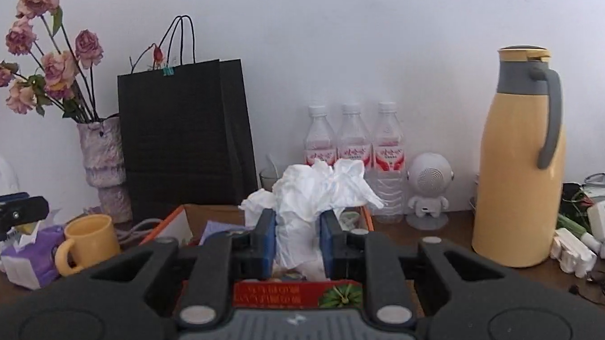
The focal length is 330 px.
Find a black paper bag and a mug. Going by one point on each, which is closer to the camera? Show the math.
Black paper bag: at (187, 146), depth ≈ 58.5 cm
Mug: at (90, 237), depth ≈ 45.6 cm
Depths: 45.6 < 58.5
Closer: mug
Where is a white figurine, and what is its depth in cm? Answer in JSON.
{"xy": [429, 174], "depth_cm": 54.9}
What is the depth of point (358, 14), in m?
0.587
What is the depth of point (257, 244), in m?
0.101
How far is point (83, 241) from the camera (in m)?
0.451
